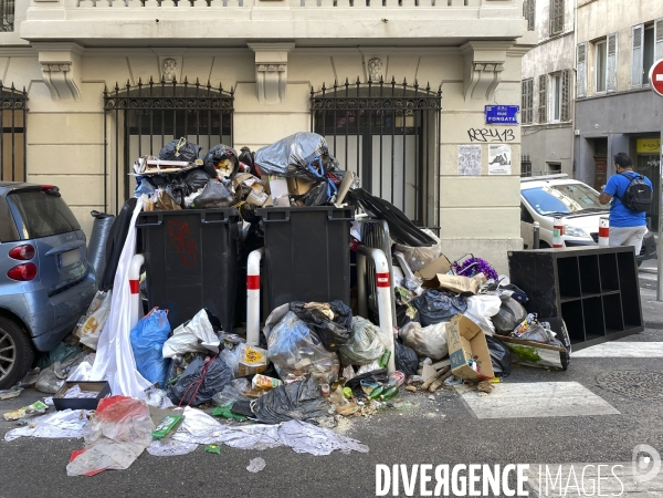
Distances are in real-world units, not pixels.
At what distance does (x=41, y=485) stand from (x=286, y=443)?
4.75ft

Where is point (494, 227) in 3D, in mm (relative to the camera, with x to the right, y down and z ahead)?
(2331, -308, 10664)

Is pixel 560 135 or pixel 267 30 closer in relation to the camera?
pixel 267 30

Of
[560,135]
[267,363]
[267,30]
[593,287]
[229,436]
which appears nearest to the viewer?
[229,436]

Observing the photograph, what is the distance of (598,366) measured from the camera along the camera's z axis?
6559 mm

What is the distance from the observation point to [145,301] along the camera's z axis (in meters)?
6.50

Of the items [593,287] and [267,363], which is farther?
[593,287]

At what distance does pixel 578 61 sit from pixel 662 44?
476 cm

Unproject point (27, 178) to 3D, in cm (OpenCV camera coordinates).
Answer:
(-424, -98, 1038)

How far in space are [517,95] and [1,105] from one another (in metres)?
7.19

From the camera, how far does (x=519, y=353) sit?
6.37m

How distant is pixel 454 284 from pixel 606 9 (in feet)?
65.2

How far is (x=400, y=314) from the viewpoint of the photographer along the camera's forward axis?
21.8 ft

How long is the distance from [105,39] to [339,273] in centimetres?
570

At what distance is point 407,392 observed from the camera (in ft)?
19.0

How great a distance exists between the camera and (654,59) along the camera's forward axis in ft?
68.7

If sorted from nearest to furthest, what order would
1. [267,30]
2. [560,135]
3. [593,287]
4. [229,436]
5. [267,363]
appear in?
1. [229,436]
2. [267,363]
3. [593,287]
4. [267,30]
5. [560,135]

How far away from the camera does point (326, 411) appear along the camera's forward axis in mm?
5242

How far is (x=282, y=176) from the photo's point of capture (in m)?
6.41

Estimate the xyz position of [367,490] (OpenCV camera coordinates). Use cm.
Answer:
(20, 132, 407)

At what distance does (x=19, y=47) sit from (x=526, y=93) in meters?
23.0

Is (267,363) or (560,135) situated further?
(560,135)

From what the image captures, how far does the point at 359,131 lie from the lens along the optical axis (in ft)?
35.1
